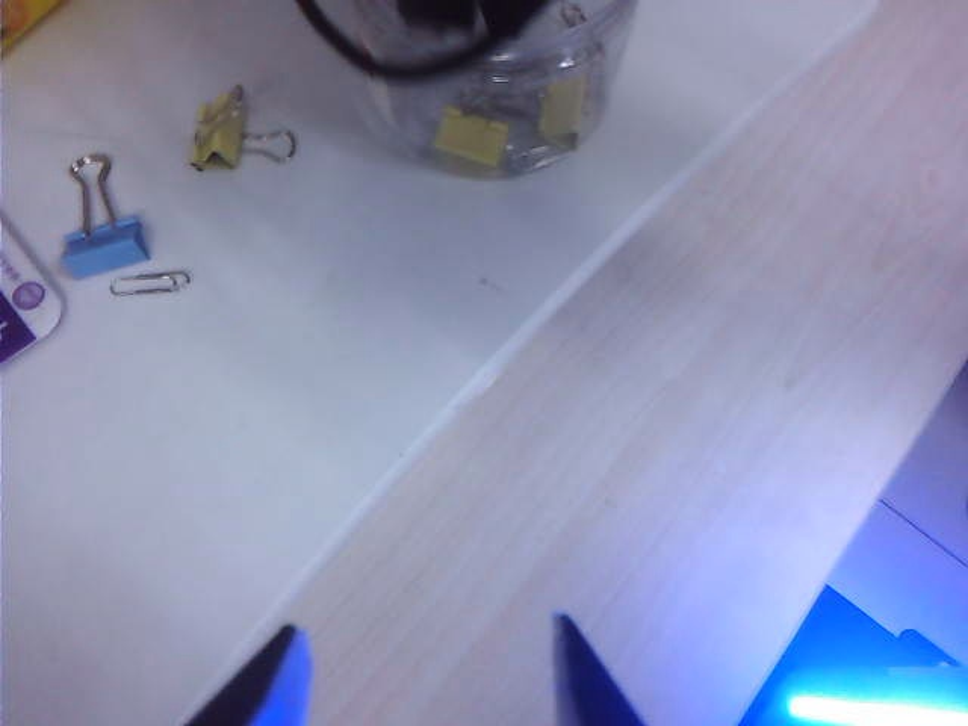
The blue clip located at column 105, row 245, left of the hand or right of it?
Relative to the gripper, the blue clip located at column 105, row 245 is on the left.
Tell me the along-axis distance from the gripper's tips to the blue clip located at column 105, row 245. [cm] Roughly is fine.
Looking down the gripper's axis, the fingertips are behind the blue clip located at column 105, row 245 by 17 centimeters.
Along the viewing direction, how far away is the yellow clips located at column 471, row 139 in cm? Roughly is fine.
The camera sees the yellow clips located at column 471, row 139 at a depth of 27 centimeters.
The yellow clips located at column 471, row 139 - up or down from the tool axis in the wrist image?
To face the yellow clips located at column 471, row 139 head-on, the arm should shift in its camera frame up.
